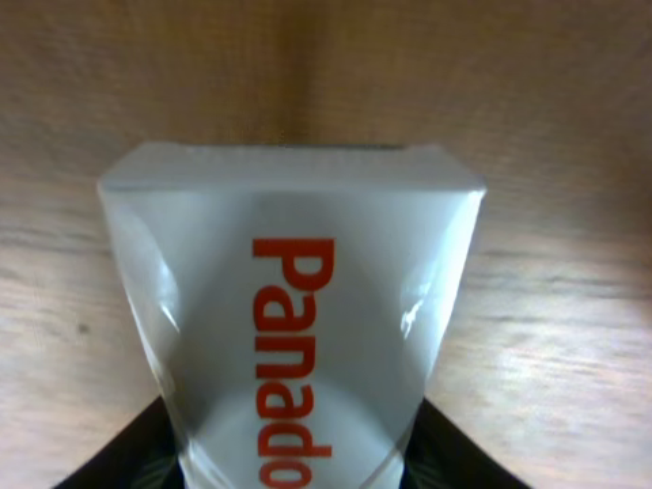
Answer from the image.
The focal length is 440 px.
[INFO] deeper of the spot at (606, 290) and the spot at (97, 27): The spot at (606, 290).
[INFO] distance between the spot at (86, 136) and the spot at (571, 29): 118 mm.
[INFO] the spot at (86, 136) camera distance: 106 mm.
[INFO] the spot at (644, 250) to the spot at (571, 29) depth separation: 24 mm.
